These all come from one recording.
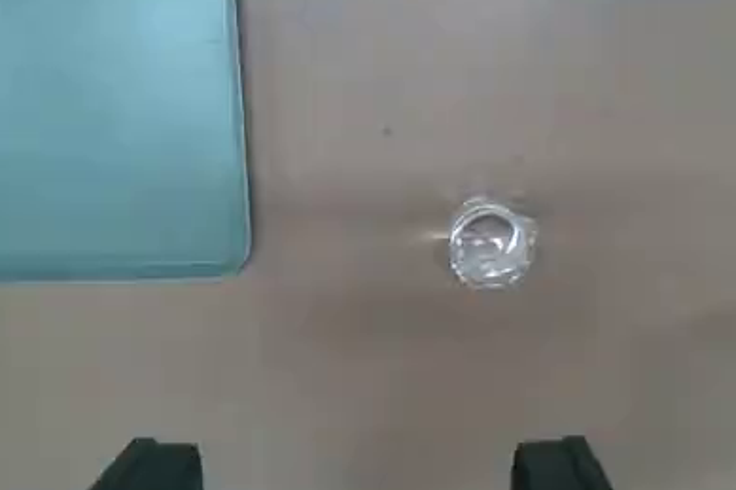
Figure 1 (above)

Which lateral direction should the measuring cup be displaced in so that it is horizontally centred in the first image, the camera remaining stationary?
left
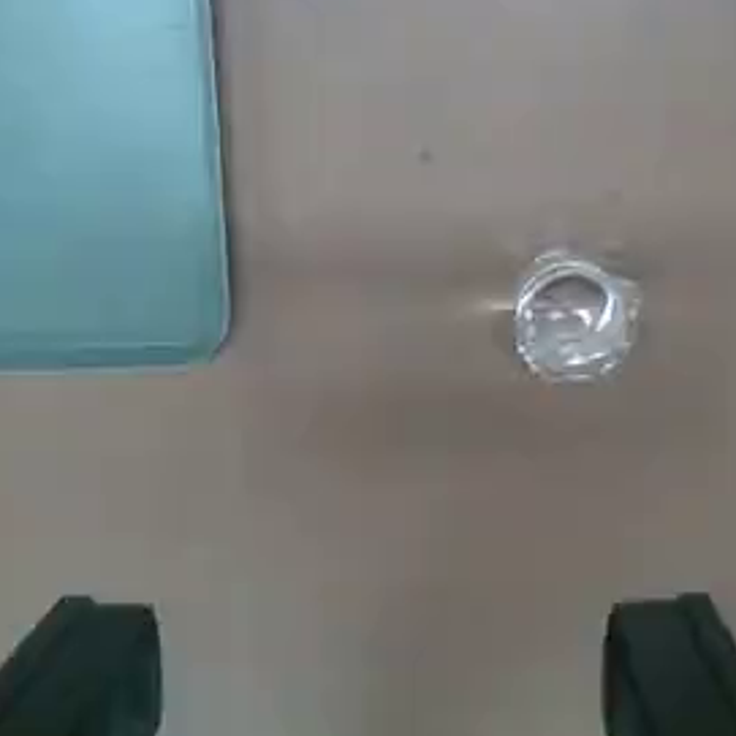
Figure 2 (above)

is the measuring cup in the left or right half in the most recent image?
right
